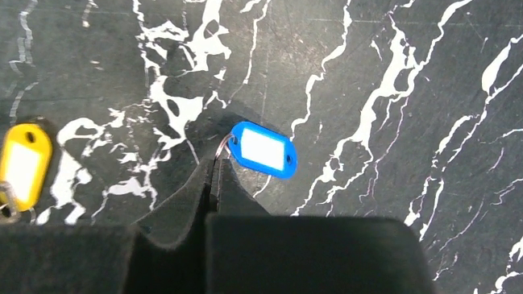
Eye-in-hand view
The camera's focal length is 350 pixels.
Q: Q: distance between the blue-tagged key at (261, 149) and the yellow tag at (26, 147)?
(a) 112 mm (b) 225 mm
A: a
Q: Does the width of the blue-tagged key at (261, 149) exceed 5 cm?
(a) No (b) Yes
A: a
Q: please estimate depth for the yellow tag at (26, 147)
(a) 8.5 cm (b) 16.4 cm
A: b
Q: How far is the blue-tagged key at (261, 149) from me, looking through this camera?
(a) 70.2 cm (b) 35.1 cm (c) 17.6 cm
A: c
